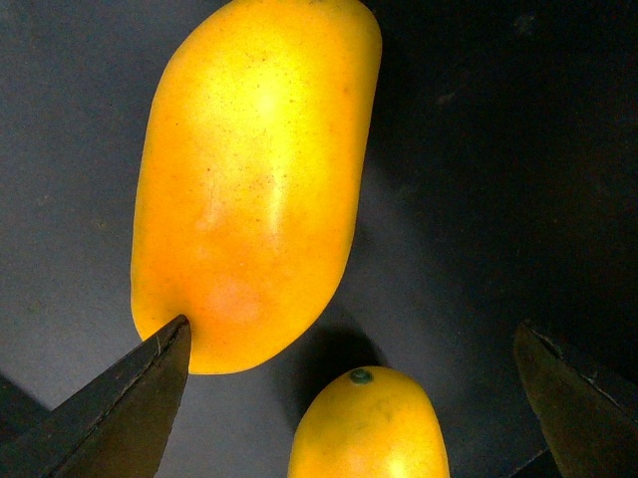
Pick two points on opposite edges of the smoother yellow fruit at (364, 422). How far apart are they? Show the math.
True size ~ 5.1 cm
Edges: (300, 422), (438, 422)
Size in pixels = 438 - 300 = 138 px
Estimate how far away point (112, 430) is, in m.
0.067
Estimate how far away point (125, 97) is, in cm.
12.6
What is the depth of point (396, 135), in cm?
14.5
